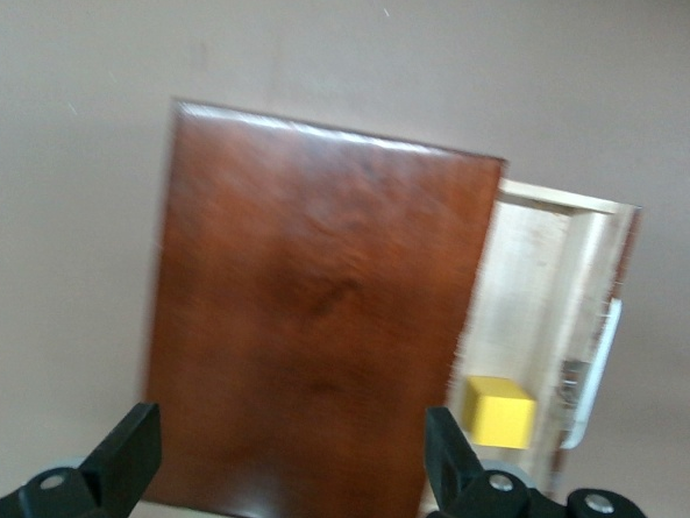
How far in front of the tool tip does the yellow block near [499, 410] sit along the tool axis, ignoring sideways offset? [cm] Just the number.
23.8
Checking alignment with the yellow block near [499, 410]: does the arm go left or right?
right
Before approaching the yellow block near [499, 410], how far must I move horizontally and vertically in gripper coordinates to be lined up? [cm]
17.3 to the right, 10.9 down
